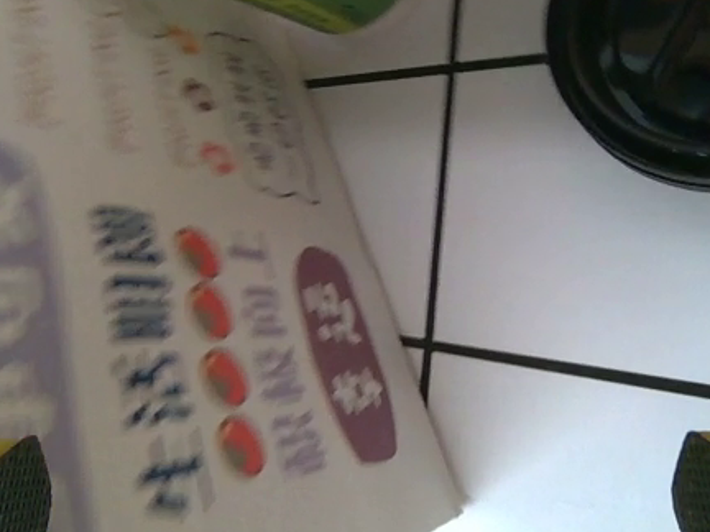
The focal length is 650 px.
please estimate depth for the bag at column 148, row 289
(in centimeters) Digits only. 15.2
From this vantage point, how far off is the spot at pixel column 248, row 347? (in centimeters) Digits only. 17.2
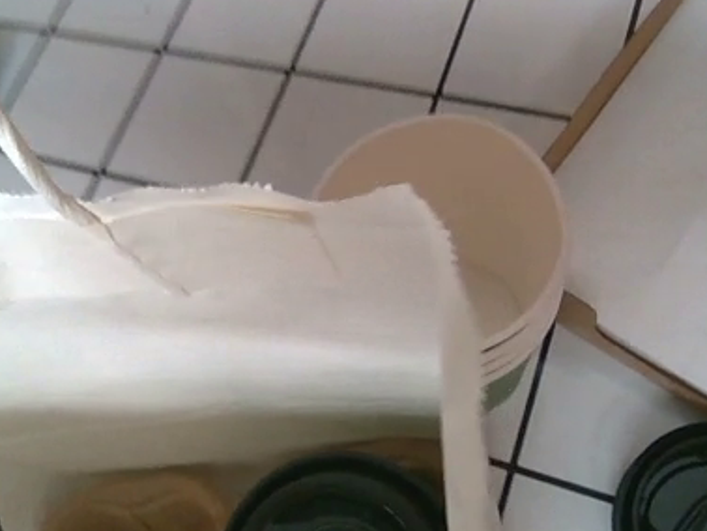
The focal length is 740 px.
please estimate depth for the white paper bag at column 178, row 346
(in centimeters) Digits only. 20.6
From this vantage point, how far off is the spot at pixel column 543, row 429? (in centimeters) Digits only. 36.3
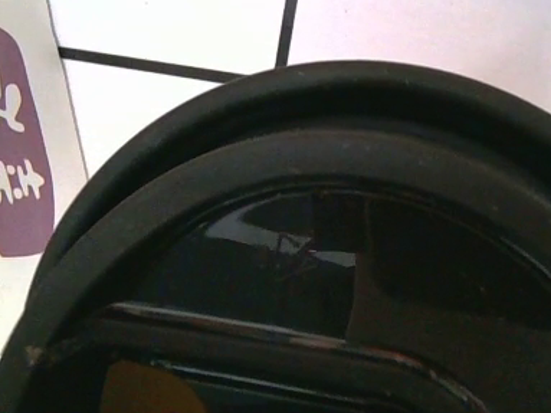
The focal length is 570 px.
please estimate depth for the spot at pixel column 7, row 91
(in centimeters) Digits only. 17.9
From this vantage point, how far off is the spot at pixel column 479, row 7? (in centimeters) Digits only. 16.0
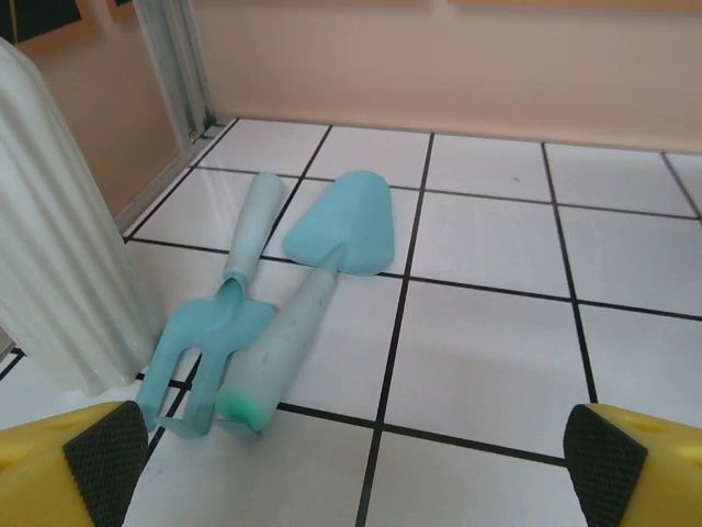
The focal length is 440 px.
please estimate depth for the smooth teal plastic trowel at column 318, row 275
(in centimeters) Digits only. 25.6
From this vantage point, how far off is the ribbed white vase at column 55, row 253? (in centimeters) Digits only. 16.0
